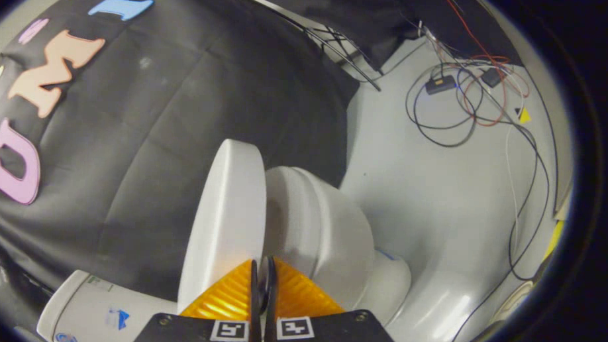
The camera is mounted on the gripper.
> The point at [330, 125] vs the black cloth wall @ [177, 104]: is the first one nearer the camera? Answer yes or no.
no
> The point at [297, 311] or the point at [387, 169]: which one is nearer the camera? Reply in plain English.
Of the point at [387, 169] and the point at [297, 311], the one nearer the lens is the point at [297, 311].
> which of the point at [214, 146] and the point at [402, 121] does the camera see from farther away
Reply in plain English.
Comparing the point at [402, 121] and the point at [214, 146], the more distant object is the point at [402, 121].
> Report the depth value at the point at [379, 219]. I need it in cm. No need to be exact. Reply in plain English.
The distance from the camera to the point at [379, 219] comes out to 63 cm.
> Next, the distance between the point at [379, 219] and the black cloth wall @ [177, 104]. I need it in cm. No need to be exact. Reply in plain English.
The point at [379, 219] and the black cloth wall @ [177, 104] are 73 cm apart.
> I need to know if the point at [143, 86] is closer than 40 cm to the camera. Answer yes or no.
no
